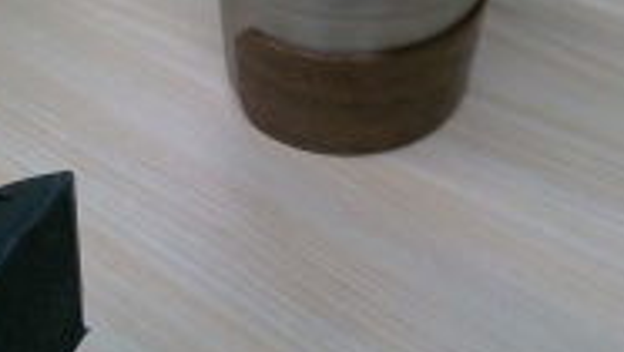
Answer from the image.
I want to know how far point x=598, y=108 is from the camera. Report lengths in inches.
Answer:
7.6 in.
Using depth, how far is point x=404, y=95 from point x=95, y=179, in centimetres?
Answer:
7.7 cm.
